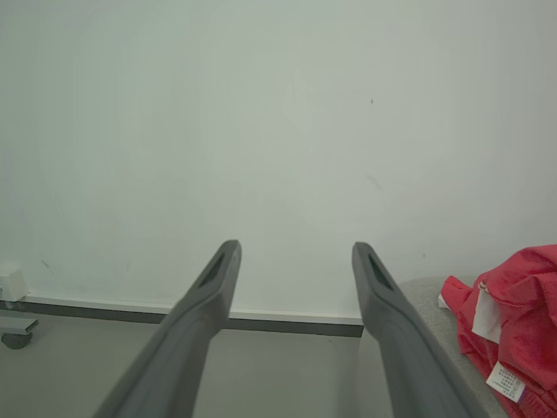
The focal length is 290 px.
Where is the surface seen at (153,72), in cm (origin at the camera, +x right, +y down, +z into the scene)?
(-25.7, -27.9, 61.6)

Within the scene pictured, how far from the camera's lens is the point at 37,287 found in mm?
871

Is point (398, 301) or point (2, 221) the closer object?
point (398, 301)

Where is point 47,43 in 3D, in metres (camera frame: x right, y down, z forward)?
(-0.490, -0.352, 0.634)

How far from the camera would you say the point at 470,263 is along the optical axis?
627mm

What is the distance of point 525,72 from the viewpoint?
492 mm

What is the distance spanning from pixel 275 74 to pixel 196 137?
0.21 metres

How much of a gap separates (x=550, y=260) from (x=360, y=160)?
436mm

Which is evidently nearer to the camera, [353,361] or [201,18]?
[201,18]

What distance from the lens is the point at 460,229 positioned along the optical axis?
0.60 metres

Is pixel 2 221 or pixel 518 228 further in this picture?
pixel 2 221

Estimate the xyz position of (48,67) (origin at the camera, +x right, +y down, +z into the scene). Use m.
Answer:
(-0.500, -0.308, 0.650)

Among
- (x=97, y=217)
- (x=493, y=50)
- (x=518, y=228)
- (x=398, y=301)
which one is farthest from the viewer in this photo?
(x=97, y=217)

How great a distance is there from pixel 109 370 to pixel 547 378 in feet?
2.81

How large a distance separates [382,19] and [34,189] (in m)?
0.90

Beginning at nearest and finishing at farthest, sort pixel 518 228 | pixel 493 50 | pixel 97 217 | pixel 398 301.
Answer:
pixel 398 301
pixel 493 50
pixel 518 228
pixel 97 217

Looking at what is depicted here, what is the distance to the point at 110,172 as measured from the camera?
2.317ft

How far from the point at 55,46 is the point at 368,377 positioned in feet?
2.88

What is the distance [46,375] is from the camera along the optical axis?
0.68 meters

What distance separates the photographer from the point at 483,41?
1.619ft

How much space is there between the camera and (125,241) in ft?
2.51

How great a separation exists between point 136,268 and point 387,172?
0.69m

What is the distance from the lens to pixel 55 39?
62.7cm
